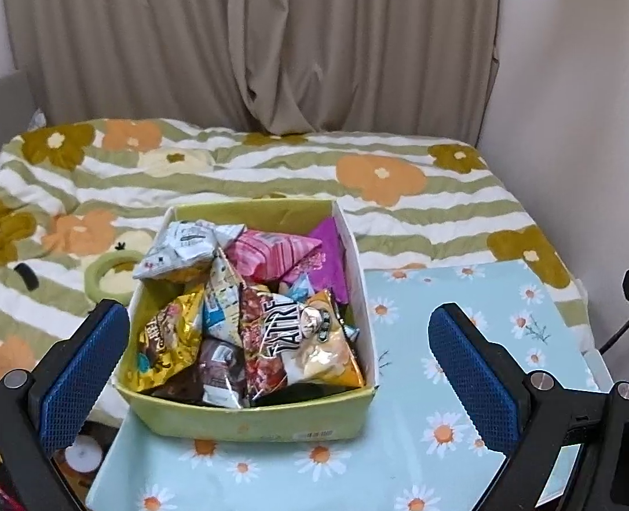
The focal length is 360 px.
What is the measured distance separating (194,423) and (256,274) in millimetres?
173

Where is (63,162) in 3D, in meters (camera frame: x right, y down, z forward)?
(-0.810, -0.277, 0.921)

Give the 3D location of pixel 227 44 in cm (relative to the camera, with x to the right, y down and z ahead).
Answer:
(-31.1, -76.9, 112.3)

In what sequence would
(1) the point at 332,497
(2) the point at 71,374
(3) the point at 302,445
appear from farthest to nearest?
(3) the point at 302,445
(1) the point at 332,497
(2) the point at 71,374

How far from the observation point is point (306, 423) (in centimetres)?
31.0

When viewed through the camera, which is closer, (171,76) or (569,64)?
(569,64)

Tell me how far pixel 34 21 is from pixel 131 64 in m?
0.496

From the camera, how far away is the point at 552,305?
1.673 ft

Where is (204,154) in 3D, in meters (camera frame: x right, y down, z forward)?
(-0.372, -0.336, 1.134)

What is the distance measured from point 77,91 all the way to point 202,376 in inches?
55.80

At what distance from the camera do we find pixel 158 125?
1208 mm

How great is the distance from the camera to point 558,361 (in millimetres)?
429

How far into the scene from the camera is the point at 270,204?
19.59 inches

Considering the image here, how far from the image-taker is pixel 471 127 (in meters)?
1.416

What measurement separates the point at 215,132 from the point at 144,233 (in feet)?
1.947

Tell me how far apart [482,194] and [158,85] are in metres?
1.283

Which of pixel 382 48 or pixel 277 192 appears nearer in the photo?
pixel 277 192

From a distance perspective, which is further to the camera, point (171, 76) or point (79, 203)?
point (171, 76)

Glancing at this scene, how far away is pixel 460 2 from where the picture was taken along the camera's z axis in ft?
3.467

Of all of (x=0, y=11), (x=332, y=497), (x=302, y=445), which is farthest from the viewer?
(x=0, y=11)

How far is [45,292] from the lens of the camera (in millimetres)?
660

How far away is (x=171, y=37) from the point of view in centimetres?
108.8

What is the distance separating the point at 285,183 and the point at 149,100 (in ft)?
2.477
